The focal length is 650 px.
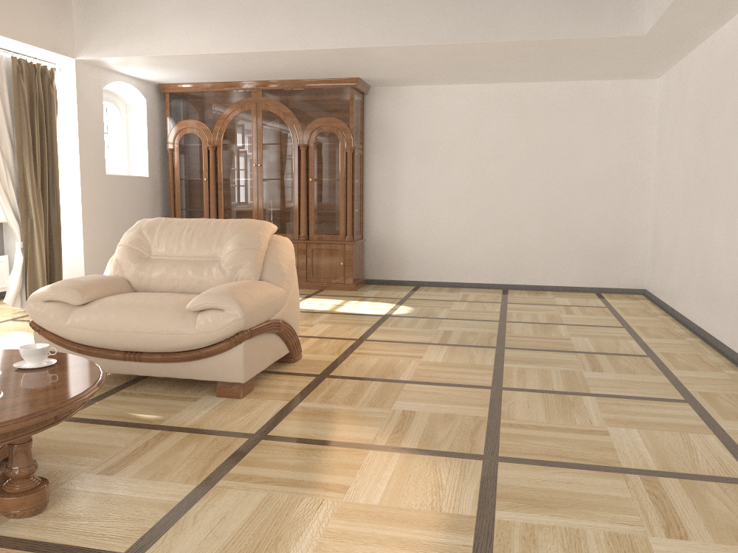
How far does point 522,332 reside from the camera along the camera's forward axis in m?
5.10

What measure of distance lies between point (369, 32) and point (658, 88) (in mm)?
3329

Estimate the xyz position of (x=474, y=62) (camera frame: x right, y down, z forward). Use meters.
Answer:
(0.98, -2.01, 6.13)

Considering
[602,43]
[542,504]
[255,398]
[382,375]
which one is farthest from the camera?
[602,43]

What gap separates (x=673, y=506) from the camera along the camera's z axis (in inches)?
88.6

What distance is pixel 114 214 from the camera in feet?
22.4

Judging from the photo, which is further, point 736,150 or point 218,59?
point 218,59

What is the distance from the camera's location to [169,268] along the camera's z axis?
3941mm

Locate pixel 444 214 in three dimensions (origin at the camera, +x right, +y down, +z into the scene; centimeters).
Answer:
(87, -71, 755)

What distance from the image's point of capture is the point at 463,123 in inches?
290

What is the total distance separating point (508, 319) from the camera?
564 centimetres

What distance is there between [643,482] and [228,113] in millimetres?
6153

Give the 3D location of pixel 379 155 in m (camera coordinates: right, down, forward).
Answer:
(0.12, -1.41, 7.62)

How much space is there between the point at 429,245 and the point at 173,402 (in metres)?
4.73

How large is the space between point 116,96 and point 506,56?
4221mm

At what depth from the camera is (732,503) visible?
2.27m

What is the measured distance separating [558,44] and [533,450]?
12.6ft

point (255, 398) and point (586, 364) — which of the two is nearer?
point (255, 398)

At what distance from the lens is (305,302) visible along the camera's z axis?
21.1 feet

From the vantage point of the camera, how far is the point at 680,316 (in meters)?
5.67

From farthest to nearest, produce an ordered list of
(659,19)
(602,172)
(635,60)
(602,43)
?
1. (602,172)
2. (635,60)
3. (602,43)
4. (659,19)

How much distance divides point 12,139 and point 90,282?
2715mm

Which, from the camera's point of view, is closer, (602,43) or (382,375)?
(382,375)
